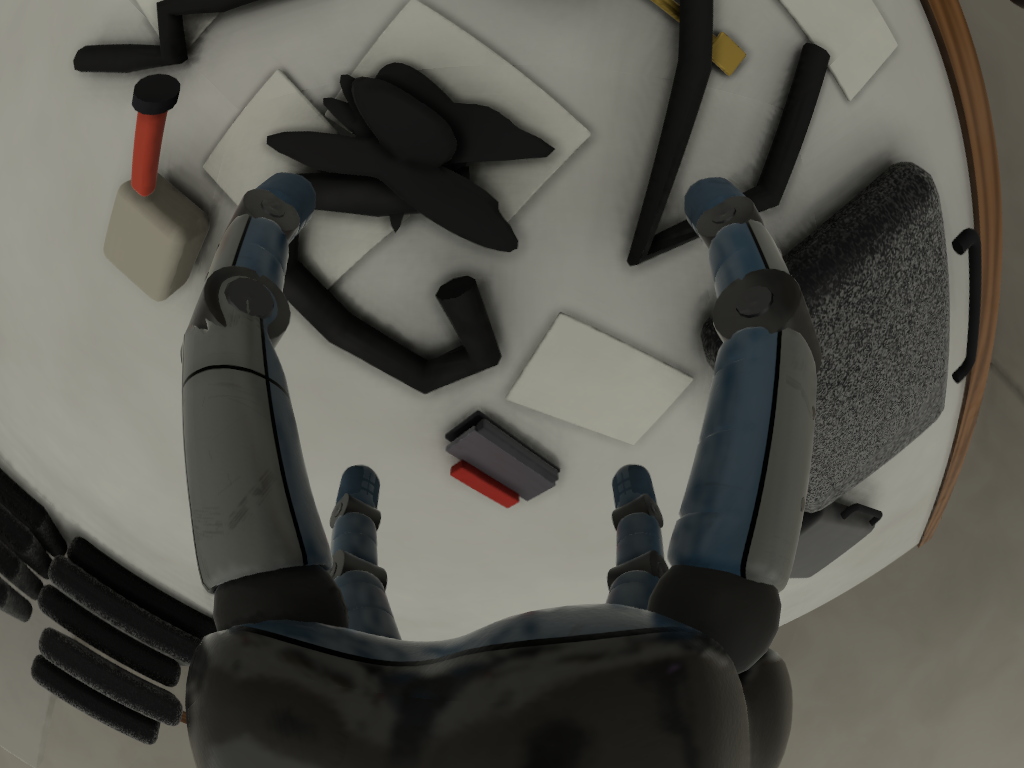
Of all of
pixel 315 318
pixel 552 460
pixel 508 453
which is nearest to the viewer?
pixel 315 318

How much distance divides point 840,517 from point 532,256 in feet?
1.597

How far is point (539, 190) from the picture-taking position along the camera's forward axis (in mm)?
186

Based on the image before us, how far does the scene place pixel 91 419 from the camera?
10.92 inches

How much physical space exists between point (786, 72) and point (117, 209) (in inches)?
14.28

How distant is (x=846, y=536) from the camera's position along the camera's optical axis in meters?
0.402

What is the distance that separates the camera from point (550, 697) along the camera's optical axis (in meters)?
0.023

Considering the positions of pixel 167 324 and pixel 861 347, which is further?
pixel 167 324

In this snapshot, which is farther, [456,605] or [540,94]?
[456,605]

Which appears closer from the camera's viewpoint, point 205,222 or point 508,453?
point 205,222

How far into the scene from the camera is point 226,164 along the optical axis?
159mm

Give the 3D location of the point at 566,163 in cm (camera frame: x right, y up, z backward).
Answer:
(2.7, 10.8, -17.8)

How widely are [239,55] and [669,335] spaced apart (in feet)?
0.980

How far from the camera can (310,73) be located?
13.9 centimetres

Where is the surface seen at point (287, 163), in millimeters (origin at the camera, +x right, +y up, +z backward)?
(-115, 113, -165)

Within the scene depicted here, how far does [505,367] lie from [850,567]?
924mm

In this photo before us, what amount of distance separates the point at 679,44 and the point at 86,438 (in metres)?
0.655

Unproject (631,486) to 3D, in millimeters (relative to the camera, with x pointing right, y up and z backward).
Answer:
(51, -43, -163)

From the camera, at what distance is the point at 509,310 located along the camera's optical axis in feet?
0.752

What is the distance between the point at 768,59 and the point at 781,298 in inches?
7.64

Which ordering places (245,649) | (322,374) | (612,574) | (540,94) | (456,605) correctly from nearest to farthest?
1. (245,649)
2. (612,574)
3. (540,94)
4. (322,374)
5. (456,605)

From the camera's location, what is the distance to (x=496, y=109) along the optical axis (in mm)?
158

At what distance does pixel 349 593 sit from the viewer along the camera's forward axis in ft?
0.343
